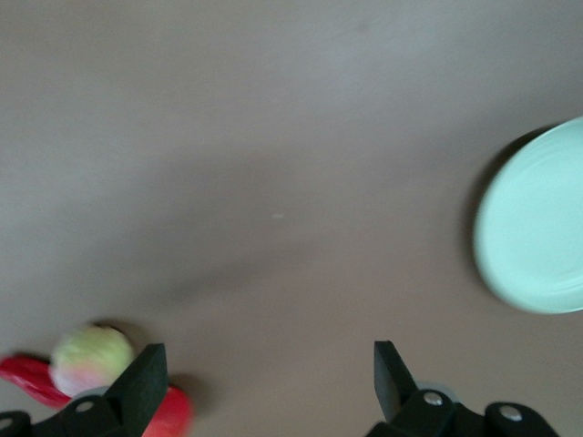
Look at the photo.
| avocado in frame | no |
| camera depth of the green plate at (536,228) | 40.8 centimeters |
